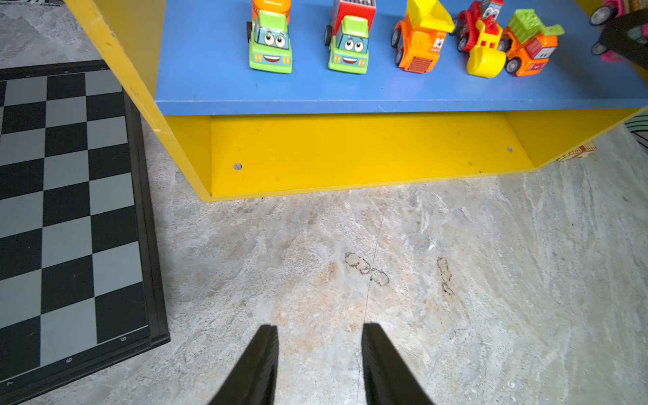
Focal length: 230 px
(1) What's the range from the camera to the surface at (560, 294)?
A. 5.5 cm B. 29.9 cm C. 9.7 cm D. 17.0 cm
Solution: B. 29.9 cm
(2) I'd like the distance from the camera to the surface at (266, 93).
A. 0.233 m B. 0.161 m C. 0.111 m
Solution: B. 0.161 m
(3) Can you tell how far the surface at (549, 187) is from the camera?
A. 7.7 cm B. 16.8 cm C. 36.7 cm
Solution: C. 36.7 cm
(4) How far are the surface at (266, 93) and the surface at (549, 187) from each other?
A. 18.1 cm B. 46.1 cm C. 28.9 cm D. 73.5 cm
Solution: B. 46.1 cm
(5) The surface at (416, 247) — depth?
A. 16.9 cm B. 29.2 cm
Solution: B. 29.2 cm
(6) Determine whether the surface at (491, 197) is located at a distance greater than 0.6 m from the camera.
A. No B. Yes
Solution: A. No
